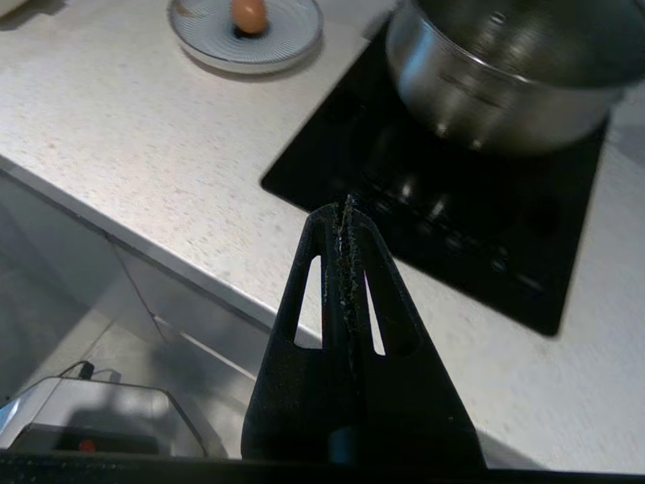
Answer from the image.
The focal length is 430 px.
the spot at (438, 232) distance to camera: 42.0 centimetres
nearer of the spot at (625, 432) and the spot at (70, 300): the spot at (625, 432)
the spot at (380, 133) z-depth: 46.7 centimetres
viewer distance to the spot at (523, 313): 39.3 centimetres
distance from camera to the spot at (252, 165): 43.4 centimetres
